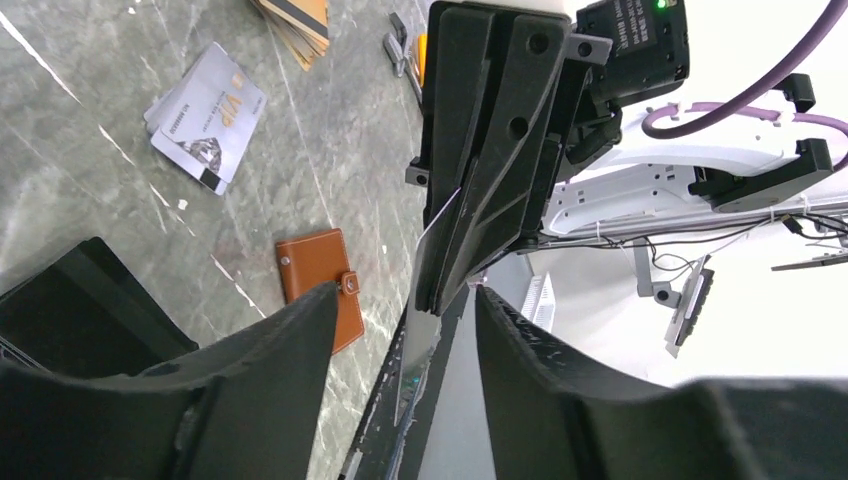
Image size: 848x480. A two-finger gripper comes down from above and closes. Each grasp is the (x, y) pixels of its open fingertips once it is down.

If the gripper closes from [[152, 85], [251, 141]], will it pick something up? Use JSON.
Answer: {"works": true}

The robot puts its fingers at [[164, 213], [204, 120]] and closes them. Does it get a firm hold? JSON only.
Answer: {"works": false, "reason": "finger_hits_object"}

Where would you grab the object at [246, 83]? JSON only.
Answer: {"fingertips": [[156, 76], [246, 157]]}

